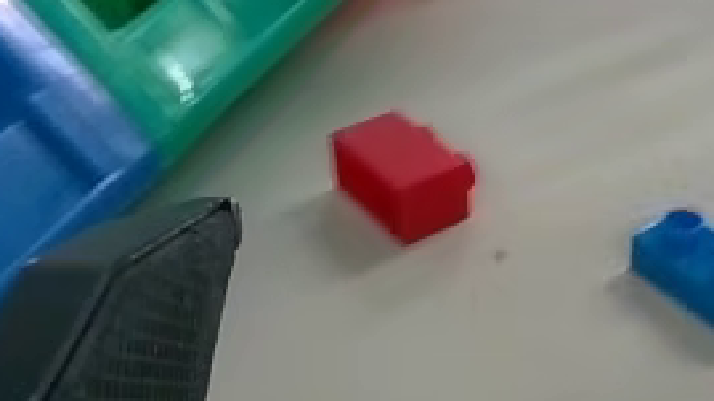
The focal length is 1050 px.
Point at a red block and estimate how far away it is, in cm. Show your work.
Pixel: (404, 173)
Edges: (344, 127), (463, 222)
Span in pixels = sqrt((463 - 344)^2 + (222 - 127)^2) = 152 px
Actual span: about 3.6 cm
Distance from the camera = focal length * actual span / span in pixels = 1050 * 3.6 / 152 = 24.9 cm
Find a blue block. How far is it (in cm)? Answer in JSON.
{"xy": [710, 274], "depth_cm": 20.6}
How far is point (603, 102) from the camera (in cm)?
27.9
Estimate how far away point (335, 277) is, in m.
0.22
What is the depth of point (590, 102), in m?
0.28
